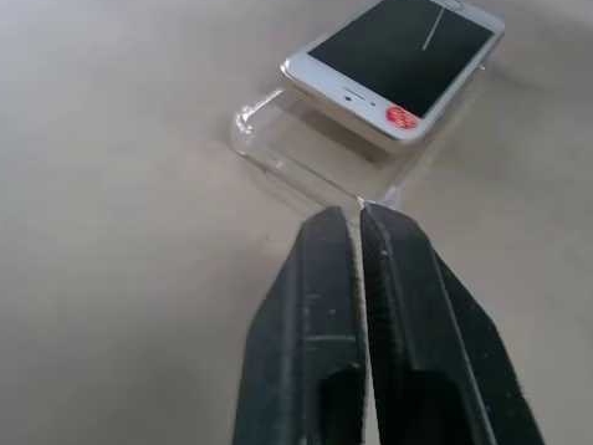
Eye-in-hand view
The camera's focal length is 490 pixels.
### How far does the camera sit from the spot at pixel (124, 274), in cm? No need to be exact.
11 centimetres.

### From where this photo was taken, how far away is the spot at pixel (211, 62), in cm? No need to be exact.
16 centimetres.

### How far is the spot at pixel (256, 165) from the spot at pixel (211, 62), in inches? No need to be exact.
2 inches.

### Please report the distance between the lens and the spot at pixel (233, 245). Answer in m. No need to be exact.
0.12 metres.

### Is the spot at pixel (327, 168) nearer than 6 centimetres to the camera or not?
Nope.

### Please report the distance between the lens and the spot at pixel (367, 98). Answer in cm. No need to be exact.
16 centimetres.

